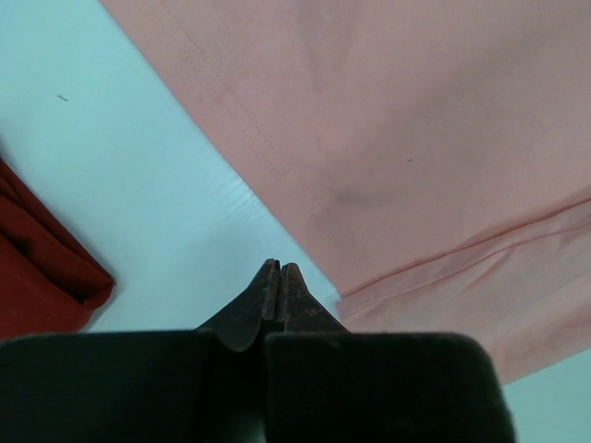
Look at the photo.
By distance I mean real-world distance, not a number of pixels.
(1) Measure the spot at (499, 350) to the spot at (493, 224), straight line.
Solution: about 73 millimetres
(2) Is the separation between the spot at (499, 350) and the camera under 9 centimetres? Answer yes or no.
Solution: no
